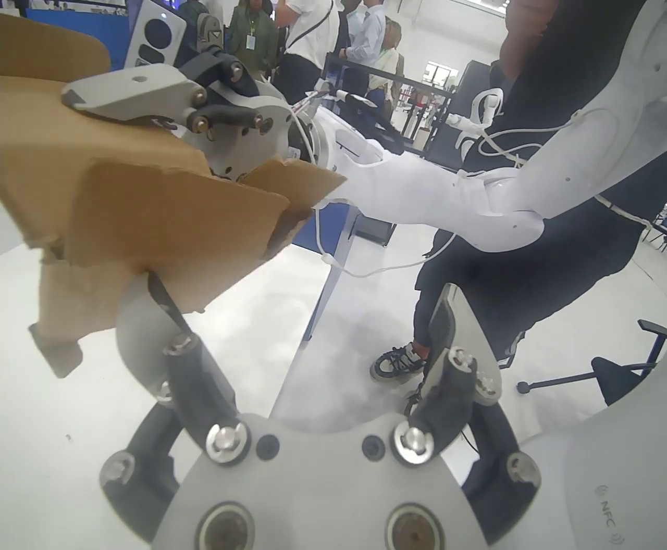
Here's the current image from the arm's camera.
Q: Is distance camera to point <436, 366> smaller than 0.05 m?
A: No
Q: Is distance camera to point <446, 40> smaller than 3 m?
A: No
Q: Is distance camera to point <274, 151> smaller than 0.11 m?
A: No
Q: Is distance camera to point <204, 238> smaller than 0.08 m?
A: No
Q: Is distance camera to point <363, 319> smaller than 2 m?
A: Yes
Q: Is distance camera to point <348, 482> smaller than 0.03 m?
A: No
